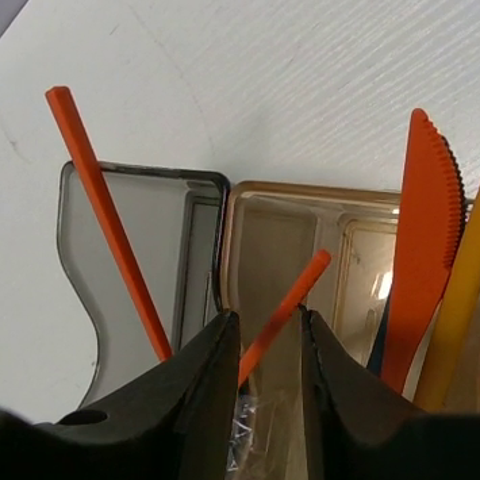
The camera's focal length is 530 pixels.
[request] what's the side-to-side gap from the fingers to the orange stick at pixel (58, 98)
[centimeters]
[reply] About 6.8 cm left, I think.
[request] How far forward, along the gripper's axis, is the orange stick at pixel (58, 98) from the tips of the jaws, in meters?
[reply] Still 0.064 m.
